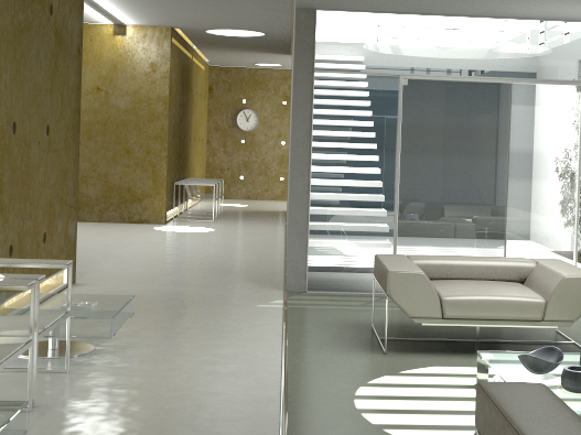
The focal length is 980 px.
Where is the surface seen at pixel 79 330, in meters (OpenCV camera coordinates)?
(-1.32, 0.71, 6.30)

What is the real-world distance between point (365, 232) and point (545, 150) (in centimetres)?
191

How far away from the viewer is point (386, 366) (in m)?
6.30

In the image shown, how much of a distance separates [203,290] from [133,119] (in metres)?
7.61

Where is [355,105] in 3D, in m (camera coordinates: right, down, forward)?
(0.62, -1.07, 9.27)

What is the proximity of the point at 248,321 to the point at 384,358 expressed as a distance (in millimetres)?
1585

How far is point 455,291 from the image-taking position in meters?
6.77

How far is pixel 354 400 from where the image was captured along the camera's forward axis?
5.45 meters

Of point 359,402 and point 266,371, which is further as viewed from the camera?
point 266,371

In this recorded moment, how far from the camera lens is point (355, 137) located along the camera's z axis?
9292 millimetres

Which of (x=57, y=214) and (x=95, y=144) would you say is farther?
(x=95, y=144)

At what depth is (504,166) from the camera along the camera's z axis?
9.28m

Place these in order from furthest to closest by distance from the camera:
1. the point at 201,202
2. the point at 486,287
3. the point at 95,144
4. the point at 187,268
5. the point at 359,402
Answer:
the point at 201,202
the point at 95,144
the point at 187,268
the point at 486,287
the point at 359,402

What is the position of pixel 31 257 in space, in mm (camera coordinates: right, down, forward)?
(-2043, 309, 7923)

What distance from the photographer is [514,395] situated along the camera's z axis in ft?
10.8

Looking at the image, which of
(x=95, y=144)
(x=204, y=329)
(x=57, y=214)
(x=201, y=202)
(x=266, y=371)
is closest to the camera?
(x=266, y=371)

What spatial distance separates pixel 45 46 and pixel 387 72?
3.15m

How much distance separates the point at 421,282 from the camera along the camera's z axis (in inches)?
260

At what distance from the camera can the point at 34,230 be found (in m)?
7.99

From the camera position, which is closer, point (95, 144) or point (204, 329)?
point (204, 329)

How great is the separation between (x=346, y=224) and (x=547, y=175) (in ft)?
6.54

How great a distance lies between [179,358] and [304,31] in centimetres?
397

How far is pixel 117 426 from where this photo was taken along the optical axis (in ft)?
16.0
